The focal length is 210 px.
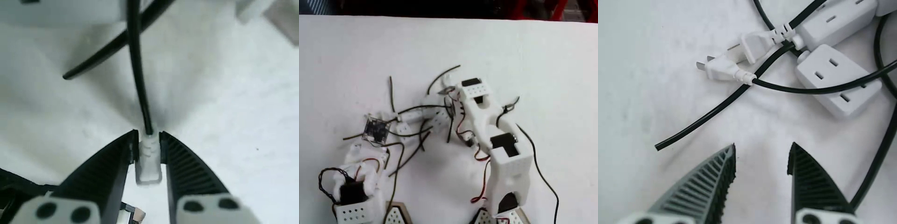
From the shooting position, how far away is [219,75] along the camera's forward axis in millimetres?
90

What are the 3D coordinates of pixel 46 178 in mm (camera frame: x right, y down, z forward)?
(-101, 70, 215)

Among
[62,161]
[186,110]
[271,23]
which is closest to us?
[271,23]

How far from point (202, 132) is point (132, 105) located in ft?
0.14

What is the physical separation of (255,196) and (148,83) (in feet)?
0.42

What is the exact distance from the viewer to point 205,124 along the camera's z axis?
114 millimetres

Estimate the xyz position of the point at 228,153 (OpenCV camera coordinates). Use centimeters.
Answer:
(4.9, 2.7, 12.9)

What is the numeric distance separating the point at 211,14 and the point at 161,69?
1.17 inches

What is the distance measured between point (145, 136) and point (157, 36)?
2.22 inches

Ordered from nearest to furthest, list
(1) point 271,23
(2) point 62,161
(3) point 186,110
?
(1) point 271,23
(3) point 186,110
(2) point 62,161

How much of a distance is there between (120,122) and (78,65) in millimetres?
42

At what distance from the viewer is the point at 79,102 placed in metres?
0.12

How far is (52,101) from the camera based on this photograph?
0.403 ft

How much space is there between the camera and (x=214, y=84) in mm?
94

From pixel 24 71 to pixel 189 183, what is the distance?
0.318ft

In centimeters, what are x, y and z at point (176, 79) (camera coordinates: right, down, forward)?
(1.3, -1.3, 9.5)

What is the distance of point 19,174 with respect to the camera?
22.1 centimetres

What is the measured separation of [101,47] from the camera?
0.09 meters

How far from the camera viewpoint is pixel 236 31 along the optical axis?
7.5 centimetres

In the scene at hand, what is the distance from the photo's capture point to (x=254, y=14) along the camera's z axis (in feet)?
0.23

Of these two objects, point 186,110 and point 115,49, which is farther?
point 186,110

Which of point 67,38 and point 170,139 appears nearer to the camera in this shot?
point 67,38

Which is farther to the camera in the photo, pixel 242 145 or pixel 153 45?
pixel 242 145
